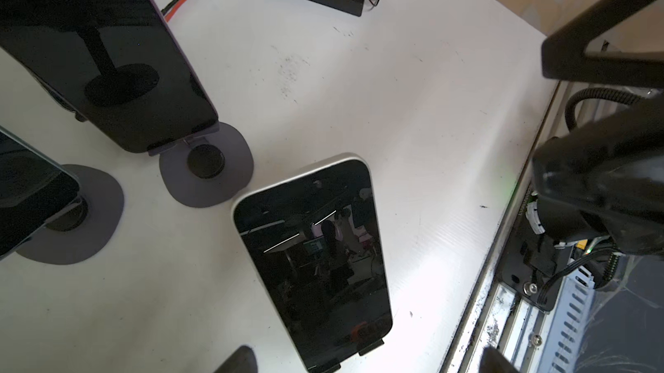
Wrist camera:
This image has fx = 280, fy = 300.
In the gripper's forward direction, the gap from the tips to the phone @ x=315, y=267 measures 6 cm.
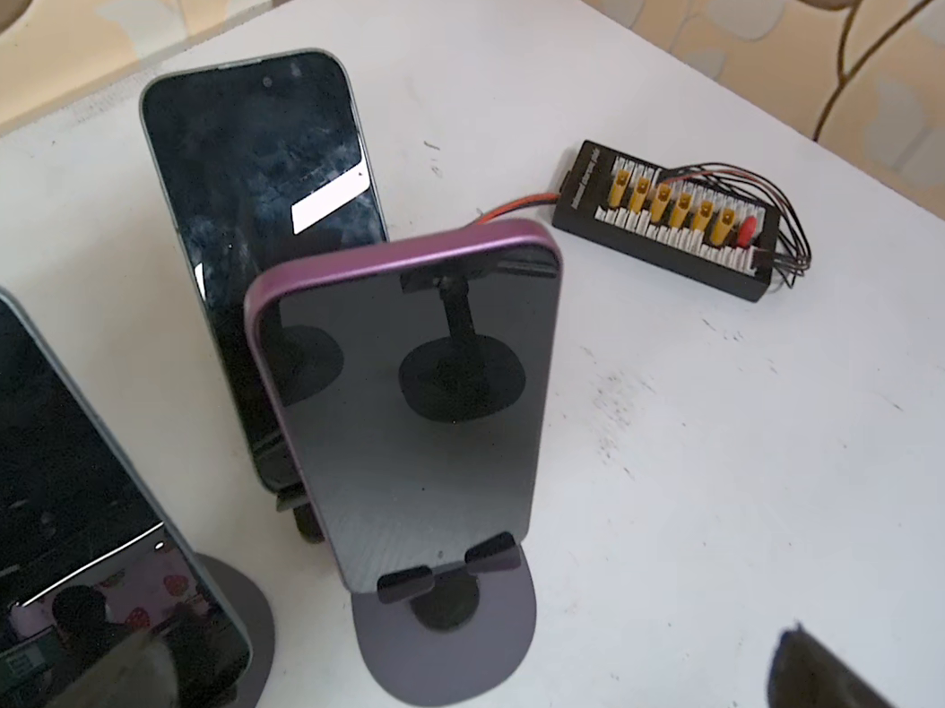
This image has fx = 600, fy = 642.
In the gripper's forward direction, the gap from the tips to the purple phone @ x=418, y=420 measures 7 cm.
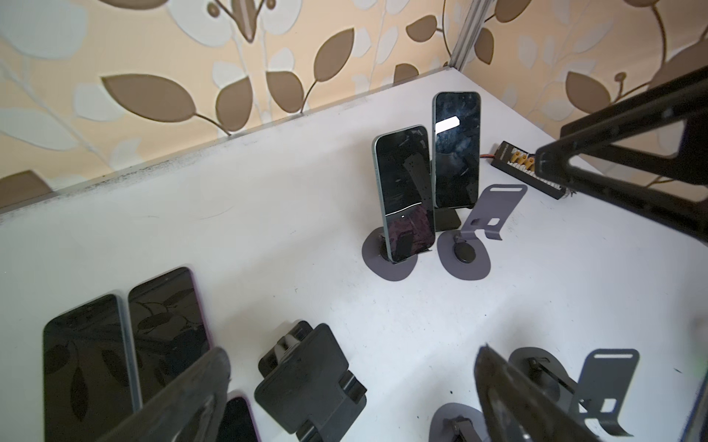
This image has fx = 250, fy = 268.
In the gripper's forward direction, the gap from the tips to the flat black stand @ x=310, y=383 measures 6 cm.
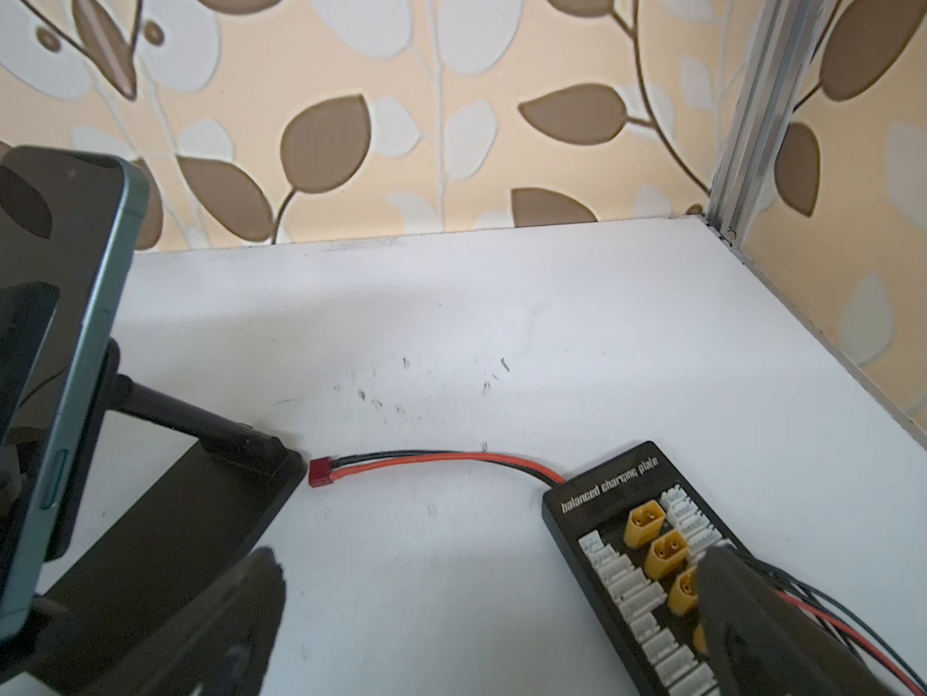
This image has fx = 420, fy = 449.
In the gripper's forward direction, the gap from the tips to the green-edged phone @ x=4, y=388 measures 5 cm.
